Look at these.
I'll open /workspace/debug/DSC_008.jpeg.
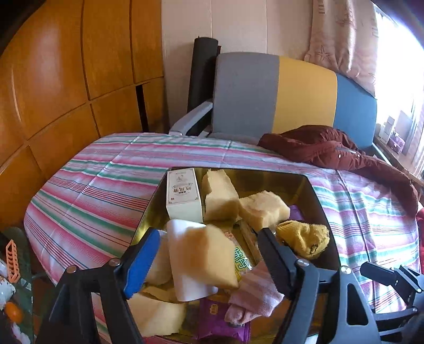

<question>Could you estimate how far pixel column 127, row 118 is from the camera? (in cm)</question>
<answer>88.5 cm</answer>
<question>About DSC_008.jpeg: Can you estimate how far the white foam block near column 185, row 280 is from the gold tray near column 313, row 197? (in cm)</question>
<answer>24.3 cm</answer>
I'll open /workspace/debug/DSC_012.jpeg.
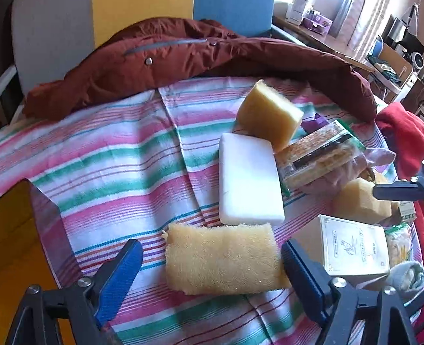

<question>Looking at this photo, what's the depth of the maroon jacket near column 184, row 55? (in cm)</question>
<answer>26.3 cm</answer>
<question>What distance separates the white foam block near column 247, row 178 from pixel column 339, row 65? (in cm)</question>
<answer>33.5 cm</answer>
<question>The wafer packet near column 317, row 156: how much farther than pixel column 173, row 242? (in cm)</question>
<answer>7.5 cm</answer>
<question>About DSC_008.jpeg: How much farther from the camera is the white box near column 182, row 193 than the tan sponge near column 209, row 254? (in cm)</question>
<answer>11.0 cm</answer>
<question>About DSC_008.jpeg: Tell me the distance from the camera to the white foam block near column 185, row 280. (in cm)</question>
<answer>14.9 cm</answer>
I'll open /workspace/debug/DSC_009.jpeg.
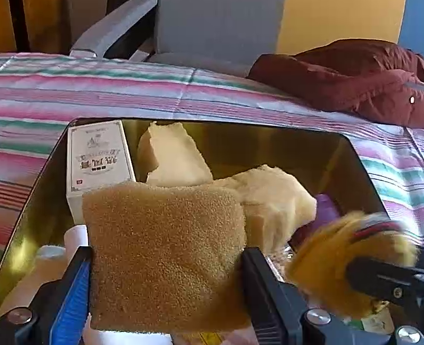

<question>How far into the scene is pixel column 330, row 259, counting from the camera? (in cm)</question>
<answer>17.0 cm</answer>
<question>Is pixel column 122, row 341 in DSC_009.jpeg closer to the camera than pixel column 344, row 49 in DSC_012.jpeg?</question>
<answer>yes</answer>
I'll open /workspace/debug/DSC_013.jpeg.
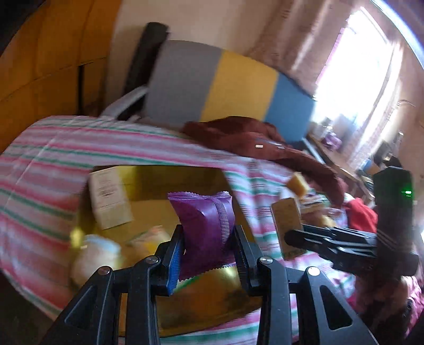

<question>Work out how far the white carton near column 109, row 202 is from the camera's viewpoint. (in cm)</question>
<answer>21.3 cm</answer>
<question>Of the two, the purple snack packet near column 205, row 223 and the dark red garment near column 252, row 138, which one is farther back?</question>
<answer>the dark red garment</answer>
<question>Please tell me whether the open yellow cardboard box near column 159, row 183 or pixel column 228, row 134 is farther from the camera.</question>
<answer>pixel column 228, row 134</answer>
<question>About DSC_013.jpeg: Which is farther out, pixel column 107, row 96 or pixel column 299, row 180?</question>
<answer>pixel column 107, row 96</answer>
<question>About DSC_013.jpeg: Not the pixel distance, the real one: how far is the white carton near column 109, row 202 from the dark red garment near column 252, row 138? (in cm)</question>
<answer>41.6 cm</answer>
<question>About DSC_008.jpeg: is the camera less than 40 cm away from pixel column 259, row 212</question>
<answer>yes</answer>
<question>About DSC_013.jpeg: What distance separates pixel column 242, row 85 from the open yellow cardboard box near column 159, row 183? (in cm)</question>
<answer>83.8 cm</answer>
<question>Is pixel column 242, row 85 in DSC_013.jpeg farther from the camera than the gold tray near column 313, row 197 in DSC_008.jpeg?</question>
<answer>yes</answer>
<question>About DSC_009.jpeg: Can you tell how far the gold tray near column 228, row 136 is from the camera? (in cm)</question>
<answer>30.6 cm</answer>
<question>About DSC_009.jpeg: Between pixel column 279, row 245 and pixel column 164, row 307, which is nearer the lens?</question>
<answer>pixel column 164, row 307</answer>
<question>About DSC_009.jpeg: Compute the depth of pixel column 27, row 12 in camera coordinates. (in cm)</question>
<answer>90.7 cm</answer>
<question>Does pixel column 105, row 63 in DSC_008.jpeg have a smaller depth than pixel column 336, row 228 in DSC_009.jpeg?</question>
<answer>no</answer>
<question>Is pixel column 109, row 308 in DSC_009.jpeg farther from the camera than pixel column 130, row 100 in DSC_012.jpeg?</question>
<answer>no</answer>
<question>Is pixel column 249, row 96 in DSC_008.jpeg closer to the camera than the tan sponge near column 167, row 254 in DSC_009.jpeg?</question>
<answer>no</answer>
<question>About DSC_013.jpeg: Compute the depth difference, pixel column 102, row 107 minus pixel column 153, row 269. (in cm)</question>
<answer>101.0 cm</answer>
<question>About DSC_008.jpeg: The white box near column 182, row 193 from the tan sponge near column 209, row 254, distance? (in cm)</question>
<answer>12.7 cm</answer>
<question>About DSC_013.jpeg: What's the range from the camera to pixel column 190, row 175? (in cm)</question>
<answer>34.8 cm</answer>
